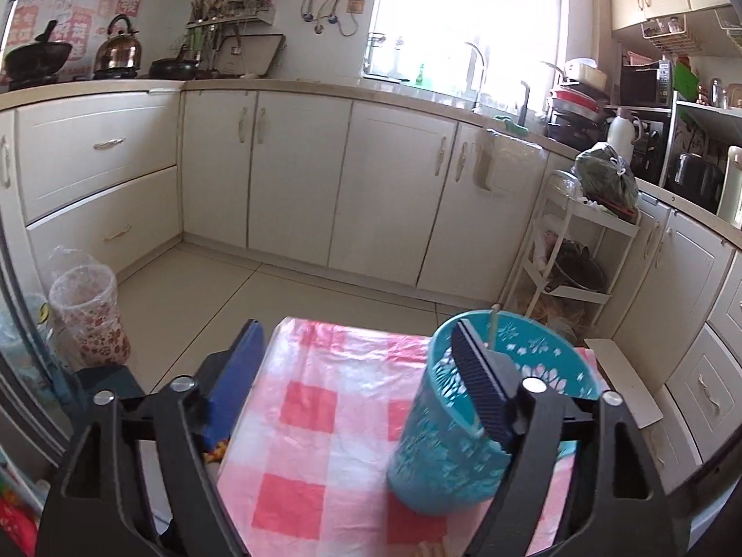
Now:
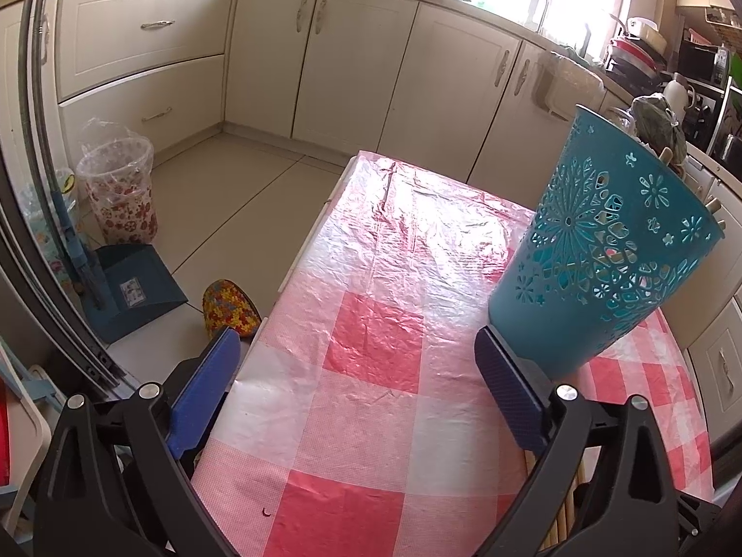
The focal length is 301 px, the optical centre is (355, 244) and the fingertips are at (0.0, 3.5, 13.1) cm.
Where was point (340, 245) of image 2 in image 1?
[259, 435]
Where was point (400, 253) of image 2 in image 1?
[309, 433]
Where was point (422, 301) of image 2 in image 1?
[324, 474]
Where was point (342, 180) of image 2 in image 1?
[263, 364]
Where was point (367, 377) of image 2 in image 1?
[282, 531]
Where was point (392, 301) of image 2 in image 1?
[299, 477]
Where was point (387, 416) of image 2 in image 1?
[296, 553]
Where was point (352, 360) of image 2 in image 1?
[271, 521]
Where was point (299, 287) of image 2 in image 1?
[230, 473]
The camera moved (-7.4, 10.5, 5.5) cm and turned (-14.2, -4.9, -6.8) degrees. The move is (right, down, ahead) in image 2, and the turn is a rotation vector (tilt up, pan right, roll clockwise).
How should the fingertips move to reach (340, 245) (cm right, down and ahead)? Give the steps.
Match in image 1: (259, 435)
Lens distortion: too large to triangulate
Estimated depth ≈ 21.9 cm
Right of the camera = (x − centre x) × depth ÷ focal length = (340 − 355) × 21.9 ÷ 301 = -1.1 cm
Down from the camera = (y − centre y) × depth ÷ focal length = (245 − 244) × 21.9 ÷ 301 = 0.1 cm
Offset = (right, down, depth) − fingertips = (-1.1, 0.1, 21.9) − (0.0, 3.5, 13.1) = (-1.1, -3.4, 8.8) cm
If I closed now, would that point be between the fingertips? no
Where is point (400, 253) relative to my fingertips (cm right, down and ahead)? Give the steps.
Match in image 1: (309, 433)
Lens distortion: too large to triangulate
Estimated depth ≈ 23.4 cm
Right of the camera = (x − centre x) × depth ÷ focal length = (400 − 355) × 23.4 ÷ 301 = 3.5 cm
Down from the camera = (y − centre y) × depth ÷ focal length = (253 − 244) × 23.4 ÷ 301 = 0.7 cm
Offset = (right, down, depth) − fingertips = (3.5, 0.7, 23.4) − (0.0, 3.5, 13.1) = (3.5, -2.8, 10.3) cm
If I closed now, would that point be between the fingertips? no
